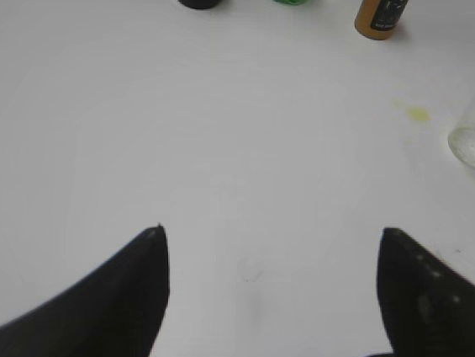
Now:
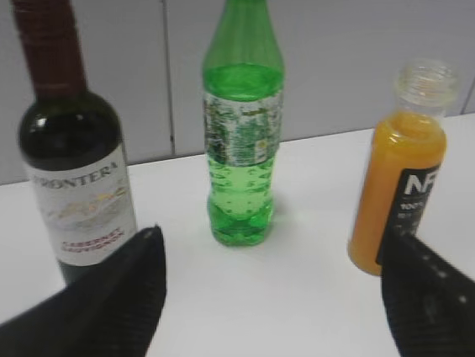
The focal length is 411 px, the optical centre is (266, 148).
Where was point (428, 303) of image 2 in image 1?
on the gripper
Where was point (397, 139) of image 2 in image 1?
out of view
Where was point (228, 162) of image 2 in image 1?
out of view
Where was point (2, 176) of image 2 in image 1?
out of view
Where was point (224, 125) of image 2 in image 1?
out of view
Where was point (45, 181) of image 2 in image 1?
out of view
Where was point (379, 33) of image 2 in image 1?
out of view
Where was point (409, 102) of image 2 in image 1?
out of view
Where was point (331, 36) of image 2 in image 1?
out of view
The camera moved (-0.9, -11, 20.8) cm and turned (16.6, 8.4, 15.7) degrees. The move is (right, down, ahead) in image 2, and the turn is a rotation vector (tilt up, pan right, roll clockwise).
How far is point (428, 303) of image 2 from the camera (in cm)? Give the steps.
Same point in image 1: it moves with the camera, so can't triangulate
Estimated depth ≈ 8.9 cm
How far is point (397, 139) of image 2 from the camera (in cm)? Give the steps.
Same point in image 1: out of view, so can't triangulate
Estimated depth ≈ 32.7 cm
